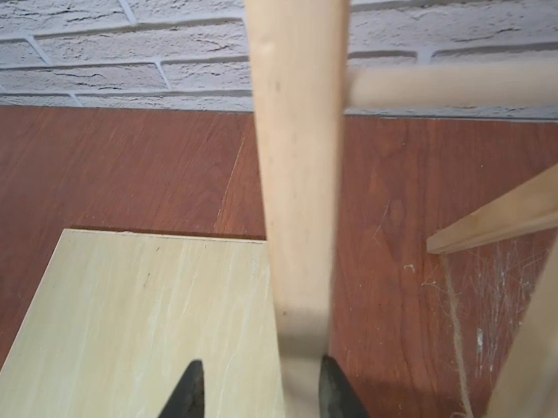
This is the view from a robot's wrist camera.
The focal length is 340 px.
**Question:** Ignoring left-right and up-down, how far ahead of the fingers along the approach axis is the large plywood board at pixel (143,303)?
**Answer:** 188 mm in the pointing direction.

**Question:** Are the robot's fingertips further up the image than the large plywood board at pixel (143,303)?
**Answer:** No.

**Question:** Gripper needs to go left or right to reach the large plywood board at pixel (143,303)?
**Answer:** Easy: left.

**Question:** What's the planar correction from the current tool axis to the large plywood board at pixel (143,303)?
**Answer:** You'd move 121 mm to the left and 157 mm down.

